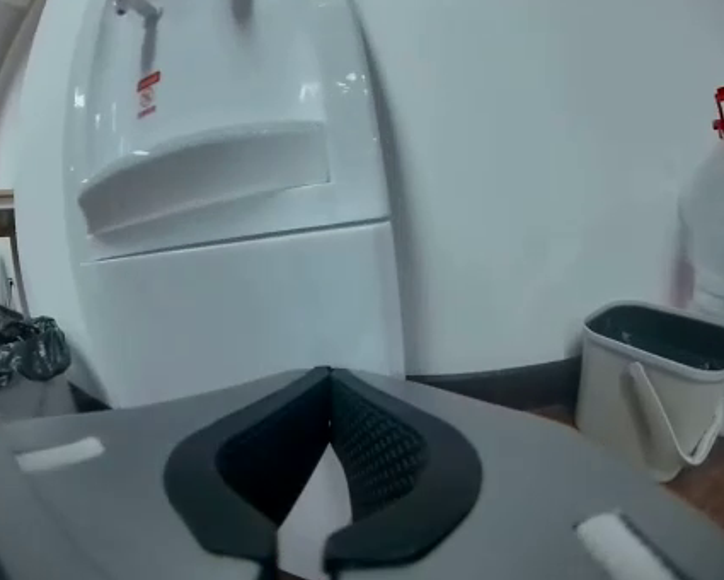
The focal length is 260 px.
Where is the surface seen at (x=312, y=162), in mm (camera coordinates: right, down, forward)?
(-27, -72, 132)

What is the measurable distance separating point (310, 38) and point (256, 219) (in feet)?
0.392

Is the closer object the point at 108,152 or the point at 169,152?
the point at 169,152

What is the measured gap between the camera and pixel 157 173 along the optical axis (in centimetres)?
12.5

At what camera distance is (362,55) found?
4.31 inches

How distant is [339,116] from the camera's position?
0.404 feet

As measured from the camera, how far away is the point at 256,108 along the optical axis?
0.442ft

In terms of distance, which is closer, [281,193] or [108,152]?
[281,193]

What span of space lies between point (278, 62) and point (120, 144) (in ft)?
0.578

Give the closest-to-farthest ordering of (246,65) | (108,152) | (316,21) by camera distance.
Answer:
(316,21), (246,65), (108,152)

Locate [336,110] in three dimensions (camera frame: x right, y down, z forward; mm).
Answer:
(-12, -99, 121)

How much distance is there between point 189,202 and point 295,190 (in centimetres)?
7.2

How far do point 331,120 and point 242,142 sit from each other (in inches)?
2.07

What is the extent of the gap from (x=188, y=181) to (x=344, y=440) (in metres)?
0.167

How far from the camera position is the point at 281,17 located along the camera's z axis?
0.375 feet

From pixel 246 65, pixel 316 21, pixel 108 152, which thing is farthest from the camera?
pixel 108 152

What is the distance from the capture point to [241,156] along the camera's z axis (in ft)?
0.410

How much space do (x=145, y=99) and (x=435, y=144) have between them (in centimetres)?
25.3

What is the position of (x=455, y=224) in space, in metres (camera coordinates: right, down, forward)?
(0.054, -0.036, 0.142)

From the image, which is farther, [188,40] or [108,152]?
[108,152]

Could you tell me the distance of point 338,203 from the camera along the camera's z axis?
0.134 m

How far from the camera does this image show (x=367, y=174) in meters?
0.133

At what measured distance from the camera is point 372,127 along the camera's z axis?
0.404 feet
